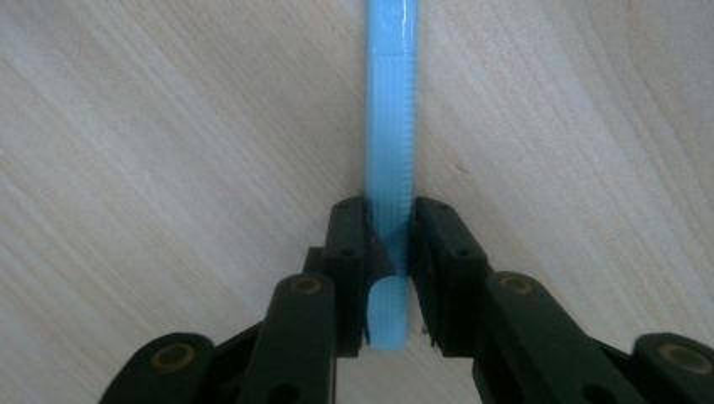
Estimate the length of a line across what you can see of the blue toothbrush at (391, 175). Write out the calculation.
Actual size ≈ 1.1 cm
Edges: (366, 175), (413, 175)
Apparent size = 413 - 366 = 47 px
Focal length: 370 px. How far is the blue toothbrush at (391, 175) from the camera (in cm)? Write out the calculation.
Distance = focal length · actual size / apparent size = 370 · 1.1 / 47 = 8.7 cm
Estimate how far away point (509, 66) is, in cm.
9.6
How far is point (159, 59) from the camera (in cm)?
10.4
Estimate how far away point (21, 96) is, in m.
0.11
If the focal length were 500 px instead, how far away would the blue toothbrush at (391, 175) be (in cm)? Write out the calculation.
Distance = focal length · actual size / apparent size = 500 · 1.1 / 47 = 11.7 cm
